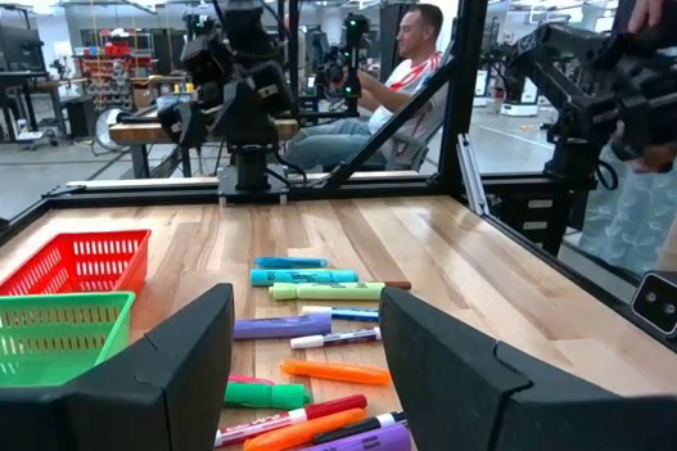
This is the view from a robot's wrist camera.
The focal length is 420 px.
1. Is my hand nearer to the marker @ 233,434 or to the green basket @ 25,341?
The marker.
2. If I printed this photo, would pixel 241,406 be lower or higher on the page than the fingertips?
Lower.
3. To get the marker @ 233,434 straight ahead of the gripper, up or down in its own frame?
Down.
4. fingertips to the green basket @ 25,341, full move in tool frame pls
Left by 22.9 cm, down by 15.2 cm, forward by 20.7 cm.
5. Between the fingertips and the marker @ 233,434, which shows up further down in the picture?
The marker @ 233,434.
